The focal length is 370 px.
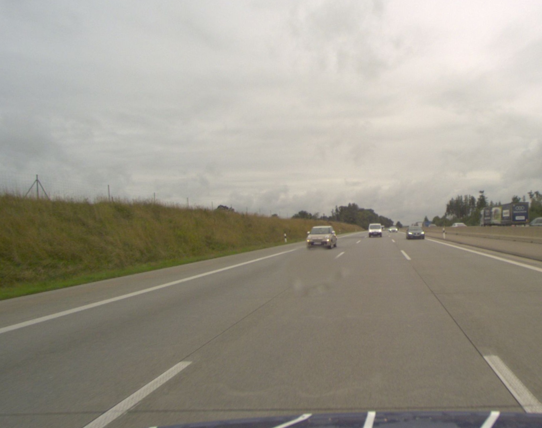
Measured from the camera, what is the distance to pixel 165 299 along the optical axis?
9956mm

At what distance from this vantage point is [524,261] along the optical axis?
12441 mm

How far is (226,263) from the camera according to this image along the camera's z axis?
61.9 ft

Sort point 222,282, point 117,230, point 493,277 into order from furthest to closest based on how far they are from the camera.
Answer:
1. point 117,230
2. point 222,282
3. point 493,277

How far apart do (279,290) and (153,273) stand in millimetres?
7854

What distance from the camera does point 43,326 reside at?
835cm

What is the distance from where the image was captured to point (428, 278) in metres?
10.2

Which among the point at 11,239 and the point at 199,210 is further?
the point at 199,210

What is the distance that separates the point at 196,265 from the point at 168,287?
6678 millimetres

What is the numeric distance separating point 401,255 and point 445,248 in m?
5.72

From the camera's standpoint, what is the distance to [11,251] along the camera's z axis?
56.1 feet

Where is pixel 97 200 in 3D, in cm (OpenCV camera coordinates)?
(-1017, -78, 2691)

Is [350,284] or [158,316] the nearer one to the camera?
[158,316]

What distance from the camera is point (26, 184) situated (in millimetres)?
22135

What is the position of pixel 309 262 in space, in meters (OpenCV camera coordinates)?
(1.88, 2.26, 16.99)

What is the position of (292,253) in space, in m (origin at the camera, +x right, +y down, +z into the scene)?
(1.53, 2.49, 23.48)

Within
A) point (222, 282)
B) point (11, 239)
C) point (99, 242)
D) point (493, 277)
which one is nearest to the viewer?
point (493, 277)

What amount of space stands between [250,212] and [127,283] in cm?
3647

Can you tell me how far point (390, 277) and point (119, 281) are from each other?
930 centimetres

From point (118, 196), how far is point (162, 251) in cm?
628

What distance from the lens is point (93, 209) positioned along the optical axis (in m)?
24.8

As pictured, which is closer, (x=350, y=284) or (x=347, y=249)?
(x=350, y=284)

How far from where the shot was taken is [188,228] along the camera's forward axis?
3103cm
